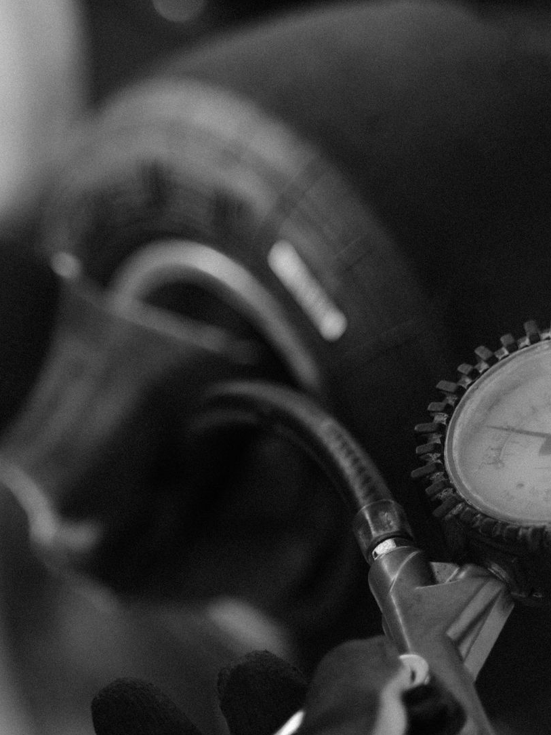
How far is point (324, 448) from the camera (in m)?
1.06
